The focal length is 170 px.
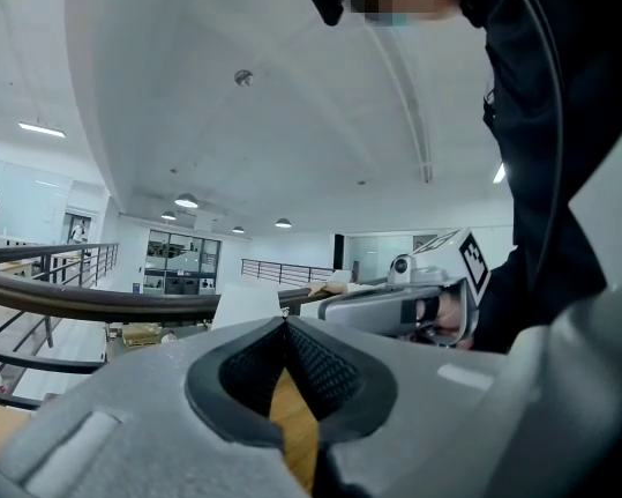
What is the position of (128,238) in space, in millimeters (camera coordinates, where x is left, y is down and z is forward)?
(6729, -229, 4414)

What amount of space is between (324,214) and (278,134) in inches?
129.20

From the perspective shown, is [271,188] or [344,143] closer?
[344,143]

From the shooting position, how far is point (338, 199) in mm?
5588

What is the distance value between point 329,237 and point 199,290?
6.253 metres

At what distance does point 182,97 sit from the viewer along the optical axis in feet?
5.588

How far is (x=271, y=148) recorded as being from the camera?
10.853ft

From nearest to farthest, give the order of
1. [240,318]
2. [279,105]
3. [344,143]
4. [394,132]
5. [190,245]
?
[240,318]
[279,105]
[394,132]
[344,143]
[190,245]

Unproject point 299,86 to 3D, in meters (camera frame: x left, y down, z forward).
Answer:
(0.087, -2.343, 1.906)

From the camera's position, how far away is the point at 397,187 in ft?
15.548

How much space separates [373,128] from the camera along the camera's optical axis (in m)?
2.748

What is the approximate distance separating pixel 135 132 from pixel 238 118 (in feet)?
7.678

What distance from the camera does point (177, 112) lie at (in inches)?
76.84

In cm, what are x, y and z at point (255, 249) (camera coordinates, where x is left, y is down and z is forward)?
(236.6, 2.0, 720.2)

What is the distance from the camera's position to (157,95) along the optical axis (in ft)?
4.866

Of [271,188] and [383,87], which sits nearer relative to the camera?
[383,87]

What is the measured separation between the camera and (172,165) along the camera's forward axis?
3.432 meters

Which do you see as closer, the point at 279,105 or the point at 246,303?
the point at 246,303

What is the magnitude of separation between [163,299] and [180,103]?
10.993 feet

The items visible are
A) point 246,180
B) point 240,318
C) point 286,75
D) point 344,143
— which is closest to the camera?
point 240,318

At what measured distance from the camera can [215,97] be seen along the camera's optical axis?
1.881m

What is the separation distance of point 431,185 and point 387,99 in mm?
3164

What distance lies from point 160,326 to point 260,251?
5022 mm
